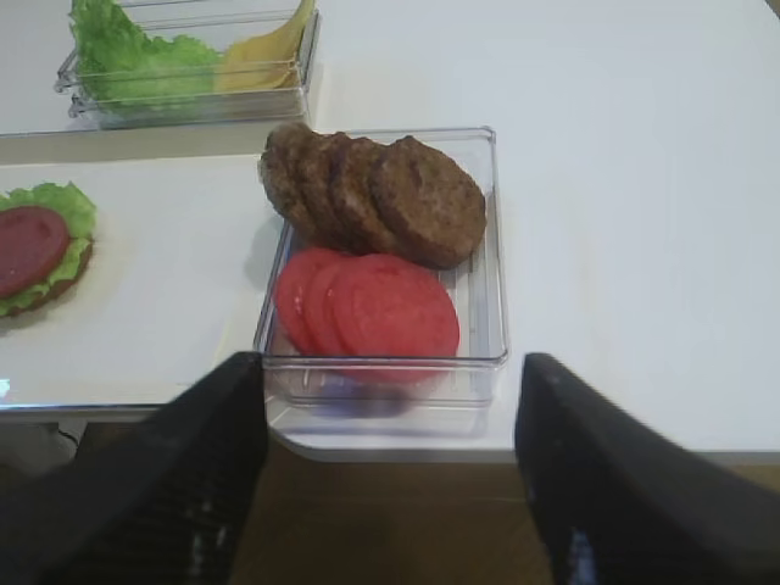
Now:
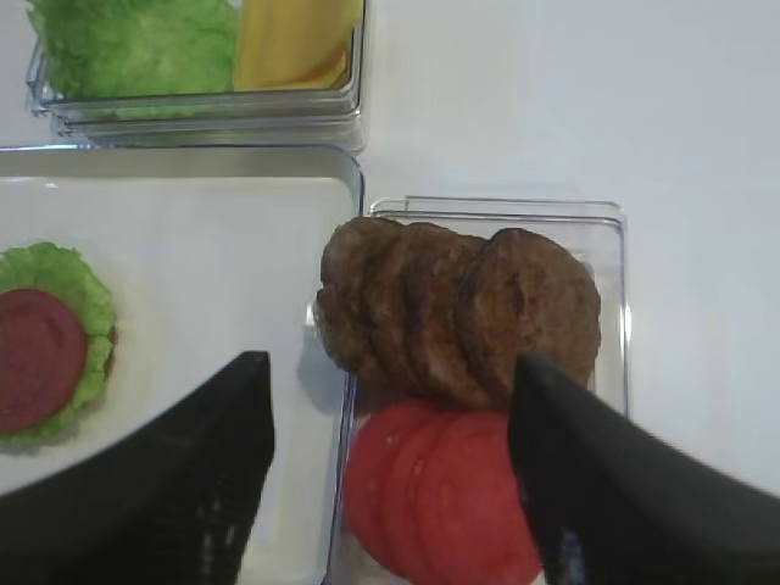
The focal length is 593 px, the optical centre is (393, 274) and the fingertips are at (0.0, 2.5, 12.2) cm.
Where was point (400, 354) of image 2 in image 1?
[324, 197]
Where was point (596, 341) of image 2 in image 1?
[483, 223]
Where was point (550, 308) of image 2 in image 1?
[444, 193]
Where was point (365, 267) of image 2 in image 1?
[300, 149]
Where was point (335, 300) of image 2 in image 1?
[276, 154]
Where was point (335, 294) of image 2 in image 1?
[276, 151]
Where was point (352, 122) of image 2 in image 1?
[299, 100]
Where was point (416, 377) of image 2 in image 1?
[335, 214]
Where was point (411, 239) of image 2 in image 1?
[336, 137]
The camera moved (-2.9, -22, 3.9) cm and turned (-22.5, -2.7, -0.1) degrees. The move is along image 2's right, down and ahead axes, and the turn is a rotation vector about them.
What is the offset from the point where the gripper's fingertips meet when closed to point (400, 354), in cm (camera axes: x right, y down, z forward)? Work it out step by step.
Same point in image 1: (324, 197)
Lens distortion: small
Without the rotation = (324, 197) rotated by (22.5, 2.7, 0.1) degrees = (345, -66)
Shift in y = -66 − 354 = -420 px
Pixels from centre = -66 − 274 = -340 px
Depth = (focal length × move down − pixels from centre × move ahead) ÷ shift = (593 × (-22) − (-340) × 3.9) ÷ (-420) = (-13046 − (-1326)) ÷ (-420) = -11720 ÷ (-420) = 27.9 cm
Right of the camera = (x − centre x) × depth ÷ focal length = (400 − 393) × 27.9 ÷ 593 = 0.3 cm
Down from the camera = (y − centre y) × depth ÷ focal length = (354 − 274) × 27.9 ÷ 593 = 3.8 cm
Offset = (right, down, depth) − fingertips = (0.3, 3.8, 27.9) − (0.0, 2.5, 12.2) = (0.3, 1.3, 15.7) cm
Is that point where the fingertips would close? no
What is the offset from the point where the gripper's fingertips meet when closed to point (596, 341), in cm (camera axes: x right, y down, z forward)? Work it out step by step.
Same point in image 1: (483, 223)
Lens distortion: small
Without the rotation = (483, 223) rotated by (22.5, 2.7, 0.1) degrees = (525, -35)
Shift in y = -35 − 341 = -376 px
Pixels from centre = -35 − 274 = -309 px
Depth = (focal length × move down − pixels from centre × move ahead) ÷ shift = (593 × (-22) − (-309) × 3.9) ÷ (-376) = (-13046 − (-1205.1)) ÷ (-376) = -11840.9 ÷ (-376) = 31.5 cm
Right of the camera = (x − centre x) × depth ÷ focal length = (596 − 393) × 31.5 ÷ 593 = 10.8 cm
Down from the camera = (y − centre y) × depth ÷ focal length = (341 − 274) × 31.5 ÷ 593 = 3.6 cm
Offset = (right, down, depth) − fingertips = (10.8, 3.6, 31.5) − (0.0, 2.5, 12.2) = (10.8, 1.1, 19.3) cm
Is that point where the fingertips would close? no
